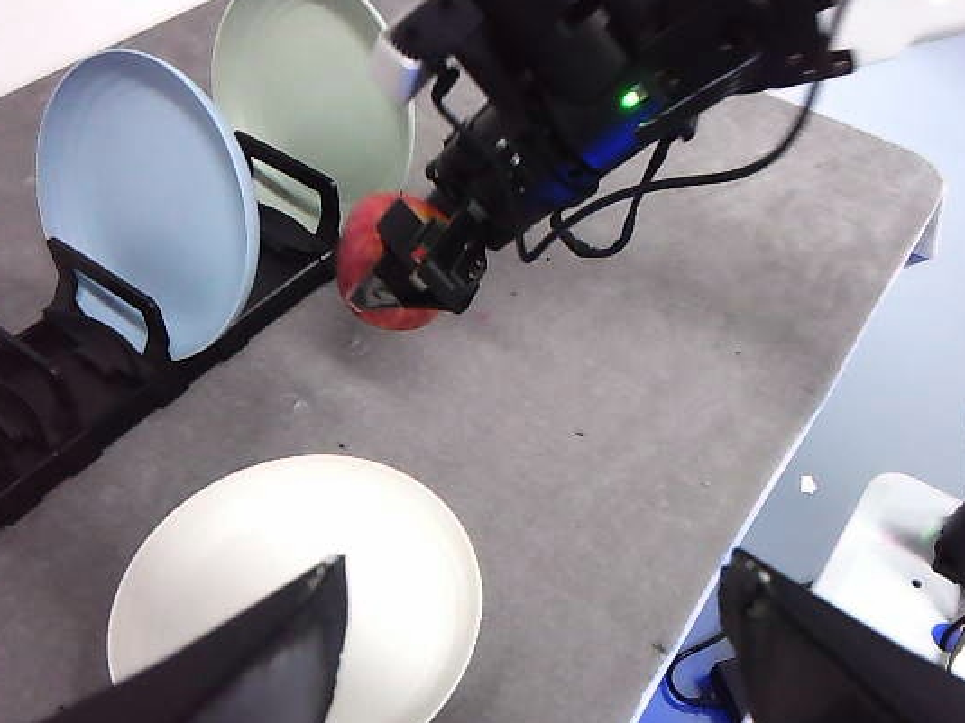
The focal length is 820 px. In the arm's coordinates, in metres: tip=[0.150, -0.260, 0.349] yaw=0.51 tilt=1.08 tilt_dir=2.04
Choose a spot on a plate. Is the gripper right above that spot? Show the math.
Plate: pixel (381, 612)
Where the gripper would land: below the image
Error right in the image ≈ -0.069 m
Error up in the image ≈ 0.165 m
Image right, in the arm's axes = (cos(yaw), sin(yaw)) = (cos(0.51), sin(0.51)) = (0.873, 0.488)
Image up, in the arm's axes = (-sin(yaw), cos(yaw)) = (-0.488, 0.873)
Move = error right × image right + error up × image up = -0.069 × (0.873, 0.488) + 0.165 × (-0.488, 0.873) = (-0.141, 0.110) m
Goal = tip + move = (0.150, -0.260) + (-0.141, 0.110) = (0.009, -0.150) m
Length of the move = √((-0.141)² + 0.110²) = 0.179 m
Lined up (within 0.02 m)? 0.179 ≥ 0.02, so no
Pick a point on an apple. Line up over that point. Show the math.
Apple: pixel (359, 246)
Where the gripper would land: below the image
Error right in the image ≈ -0.091 m
Error up in the image ≈ 0.326 m
Image right, in the arm's axes = (cos(yaw), sin(yaw)) = (cos(0.51), sin(0.51)) = (0.873, 0.488)
Image up, in the arm's axes = (-sin(yaw), cos(yaw)) = (-0.488, 0.873)
Move = error right × image right + error up × image up = -0.091 × (0.873, 0.488) + 0.326 × (-0.488, 0.873) = (-0.239, 0.240) m
Goal = tip + move = (0.150, -0.260) + (-0.239, 0.240) = (-0.089, -0.020) m
Length of the move = √((-0.239)² + 0.240²) = 0.339 m
Lined up before the move (within 0.02 m)? 0.339 ≥ 0.02, so no
